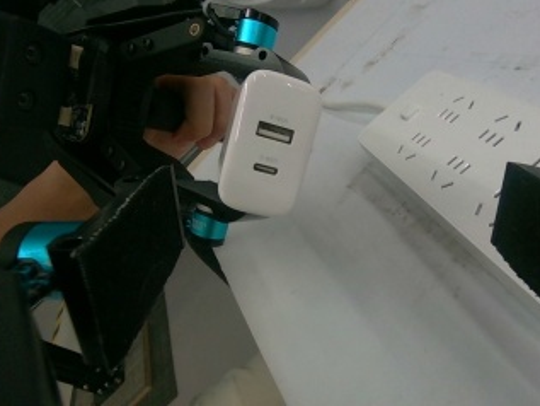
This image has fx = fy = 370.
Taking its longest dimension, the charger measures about 1.8 inches.
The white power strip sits 9.8 inches from the camera.
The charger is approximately 1.1 inches in width.
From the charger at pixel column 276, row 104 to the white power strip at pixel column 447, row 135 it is 6.6 inches.
